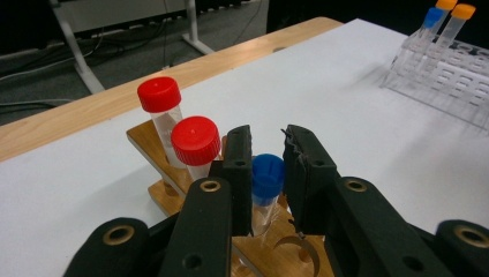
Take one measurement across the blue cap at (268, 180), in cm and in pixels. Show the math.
True span ~ 1.8 cm
Edge pixels: (268, 154), (268, 203)
Apparent span = 203 - 154 = 49 px
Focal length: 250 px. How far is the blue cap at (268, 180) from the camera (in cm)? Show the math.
Distance = focal length * true span / apparent span = 250 * 1.8 / 49 = 9.2 cm
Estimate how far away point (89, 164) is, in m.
0.259
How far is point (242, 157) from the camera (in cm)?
8.2
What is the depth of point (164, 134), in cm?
14.2
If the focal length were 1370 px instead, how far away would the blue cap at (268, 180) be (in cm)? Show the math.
Distance = focal length * true span / apparent span = 1370 * 1.8 / 49 = 50.3 cm
